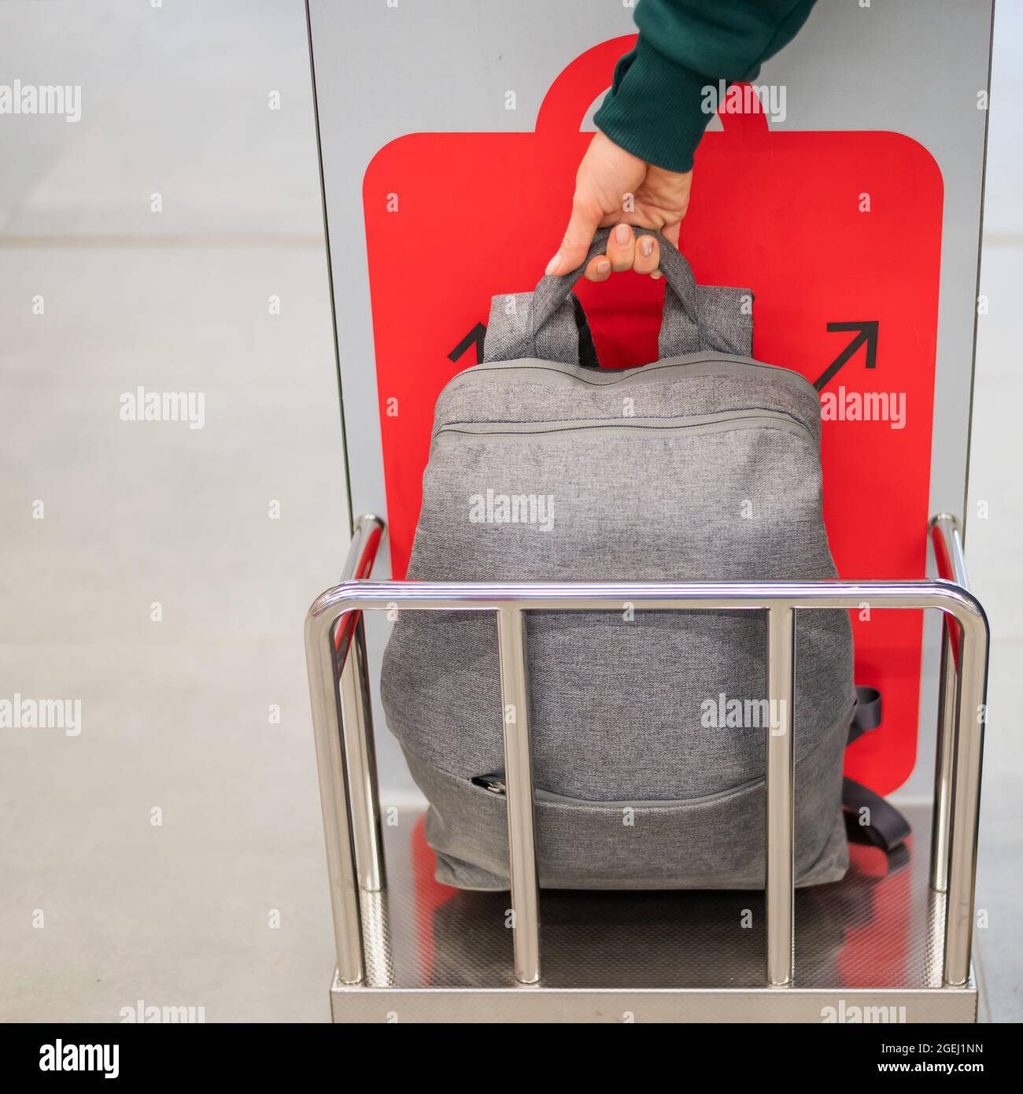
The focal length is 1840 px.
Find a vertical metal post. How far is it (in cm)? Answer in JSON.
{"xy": [781, 798], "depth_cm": 113.6}
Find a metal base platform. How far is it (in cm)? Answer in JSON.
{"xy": [655, 948], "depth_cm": 124.9}
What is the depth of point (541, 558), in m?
1.173
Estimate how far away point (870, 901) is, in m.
1.300
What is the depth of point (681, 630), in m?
1.168
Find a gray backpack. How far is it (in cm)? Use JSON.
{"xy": [628, 668], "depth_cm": 117.3}
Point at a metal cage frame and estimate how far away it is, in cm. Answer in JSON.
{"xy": [507, 606], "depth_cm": 110.2}
